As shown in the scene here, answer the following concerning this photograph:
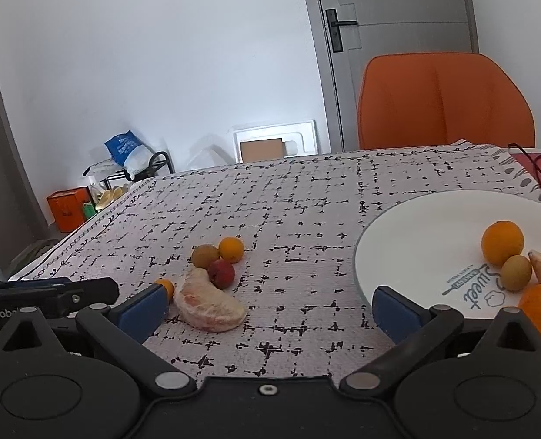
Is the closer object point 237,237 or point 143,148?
point 237,237

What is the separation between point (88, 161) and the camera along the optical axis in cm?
214.9

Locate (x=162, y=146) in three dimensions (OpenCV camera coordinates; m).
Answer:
(-0.692, -0.465, 1.972)

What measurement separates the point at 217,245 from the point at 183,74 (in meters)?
1.681

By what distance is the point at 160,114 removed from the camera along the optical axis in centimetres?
186.3

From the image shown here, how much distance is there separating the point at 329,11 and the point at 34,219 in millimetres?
2720

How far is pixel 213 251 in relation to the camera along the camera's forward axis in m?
0.309

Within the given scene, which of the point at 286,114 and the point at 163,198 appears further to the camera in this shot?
the point at 286,114

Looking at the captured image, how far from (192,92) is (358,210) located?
1674mm

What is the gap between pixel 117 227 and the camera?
0.452 meters

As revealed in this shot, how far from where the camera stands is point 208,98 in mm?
1756

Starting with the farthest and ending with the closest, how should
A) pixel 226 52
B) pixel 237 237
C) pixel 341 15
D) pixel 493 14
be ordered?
pixel 226 52, pixel 341 15, pixel 493 14, pixel 237 237

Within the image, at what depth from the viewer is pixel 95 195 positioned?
2038 millimetres

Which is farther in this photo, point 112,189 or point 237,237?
point 112,189

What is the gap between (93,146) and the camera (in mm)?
2078

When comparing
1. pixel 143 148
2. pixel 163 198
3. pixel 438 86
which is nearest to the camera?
pixel 163 198

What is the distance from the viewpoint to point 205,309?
23.7cm

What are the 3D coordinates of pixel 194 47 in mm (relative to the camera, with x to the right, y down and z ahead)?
(-430, -966, 1612)

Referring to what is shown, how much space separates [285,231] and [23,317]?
0.943 ft

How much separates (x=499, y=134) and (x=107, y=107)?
2.162 metres

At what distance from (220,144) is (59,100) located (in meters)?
1.352

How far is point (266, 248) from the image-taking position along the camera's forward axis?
32.4 centimetres

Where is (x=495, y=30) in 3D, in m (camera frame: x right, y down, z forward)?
(1.036, -0.856, 1.026)
